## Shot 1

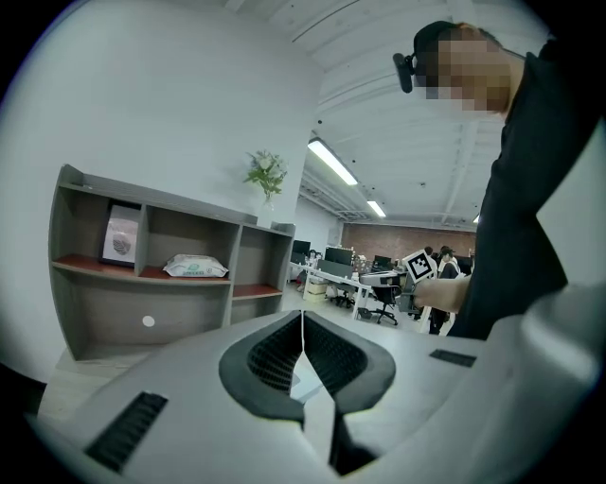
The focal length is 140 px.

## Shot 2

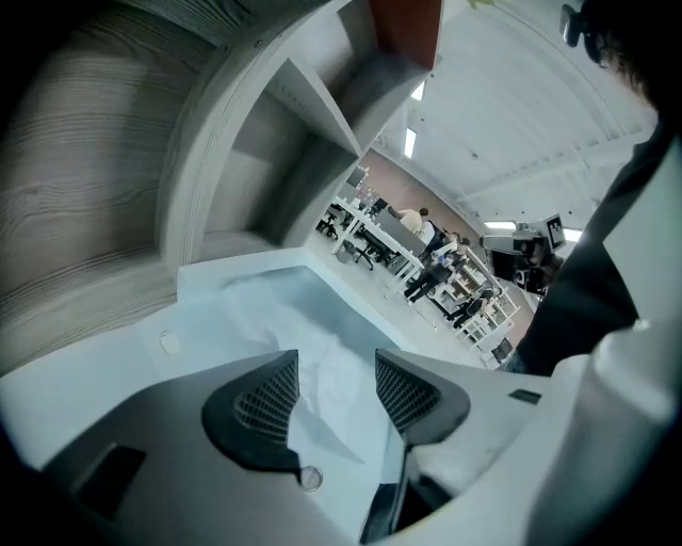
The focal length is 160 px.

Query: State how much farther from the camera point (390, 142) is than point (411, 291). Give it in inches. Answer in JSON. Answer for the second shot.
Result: {"value_in": 28.0}
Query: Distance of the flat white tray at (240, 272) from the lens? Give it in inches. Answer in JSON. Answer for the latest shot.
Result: {"value_in": 7.1}
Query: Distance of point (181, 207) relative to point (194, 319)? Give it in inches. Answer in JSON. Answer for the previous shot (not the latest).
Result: {"value_in": 18.4}
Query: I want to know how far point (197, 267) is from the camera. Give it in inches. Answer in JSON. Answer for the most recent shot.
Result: {"value_in": 5.5}
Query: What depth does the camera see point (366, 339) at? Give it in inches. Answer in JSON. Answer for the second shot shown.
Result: {"value_in": 10.2}
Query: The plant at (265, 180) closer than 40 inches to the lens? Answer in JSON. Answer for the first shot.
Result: {"value": true}
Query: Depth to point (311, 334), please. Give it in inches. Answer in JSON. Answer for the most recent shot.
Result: {"value_in": 9.5}
